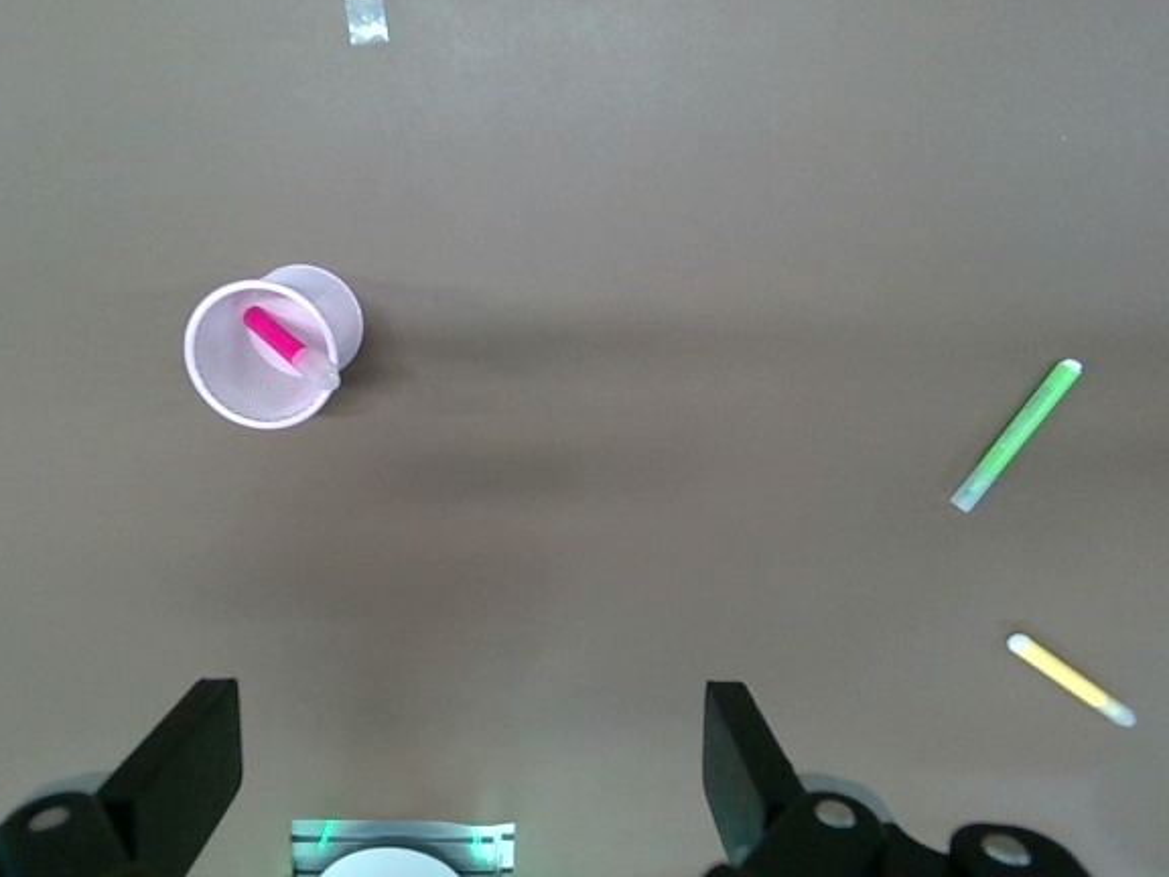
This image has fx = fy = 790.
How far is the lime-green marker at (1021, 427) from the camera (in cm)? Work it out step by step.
True size ≈ 13.1 cm
Opposite edges: (957, 507), (1074, 362)
Size in the image = √((1074 − 957)² + (507 − 362)²) = 186 px
Distance = focal length × true size / size in the image = 790 × 13.1 / 186 = 55.6 cm
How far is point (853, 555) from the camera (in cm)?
61.0
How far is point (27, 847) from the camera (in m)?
0.10
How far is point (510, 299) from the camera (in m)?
0.55
